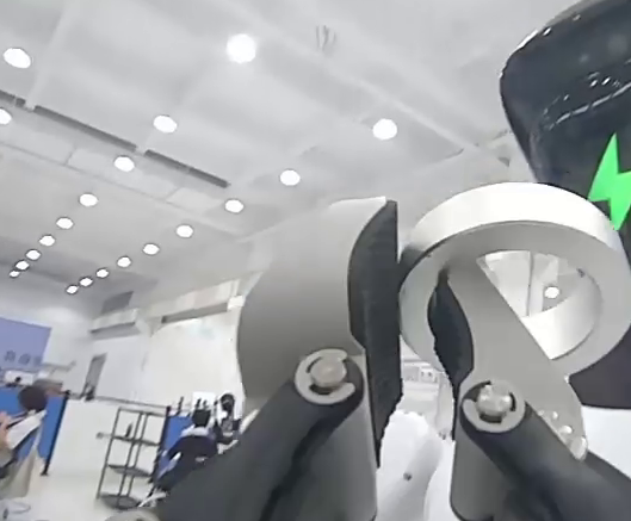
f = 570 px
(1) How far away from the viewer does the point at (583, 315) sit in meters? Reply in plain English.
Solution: Relative to the camera, the point at (583, 315) sits at a depth of 0.132 meters.
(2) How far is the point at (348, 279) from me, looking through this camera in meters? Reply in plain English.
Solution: The depth at the point at (348, 279) is 0.104 meters.
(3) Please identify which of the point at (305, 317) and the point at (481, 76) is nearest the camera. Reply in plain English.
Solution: Looking at the point at (305, 317) and the point at (481, 76), what sits nearer the lens is the point at (305, 317).
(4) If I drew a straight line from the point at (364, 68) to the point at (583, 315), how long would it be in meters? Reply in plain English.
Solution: The direct distance between the point at (364, 68) and the point at (583, 315) works out to 5.597 meters.
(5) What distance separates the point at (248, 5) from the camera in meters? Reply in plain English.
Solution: Along the camera's viewing axis, the point at (248, 5) is 5.084 meters out.
